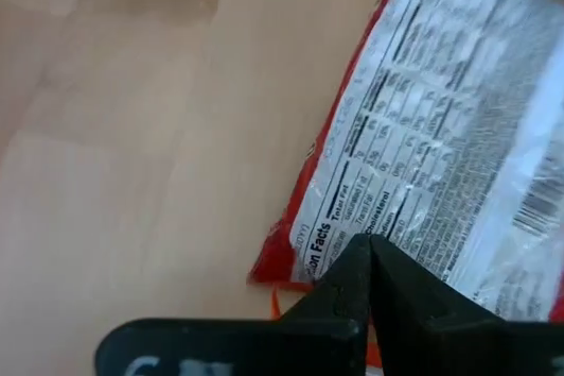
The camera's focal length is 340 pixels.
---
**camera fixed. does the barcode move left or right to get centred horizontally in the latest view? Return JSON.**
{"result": "left"}

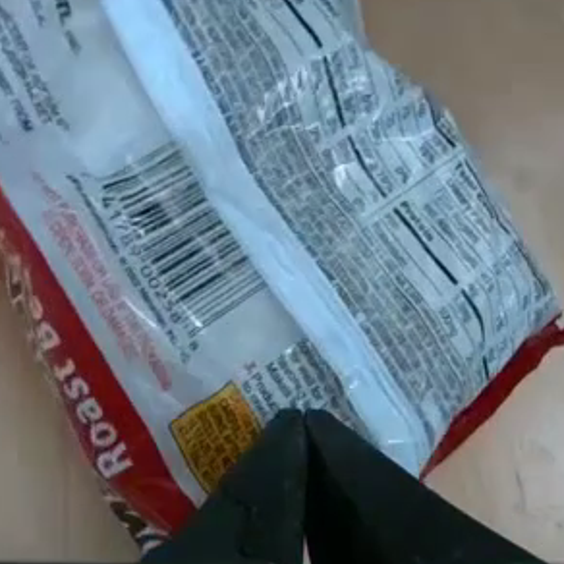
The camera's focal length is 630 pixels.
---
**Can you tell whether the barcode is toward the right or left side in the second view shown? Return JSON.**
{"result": "left"}

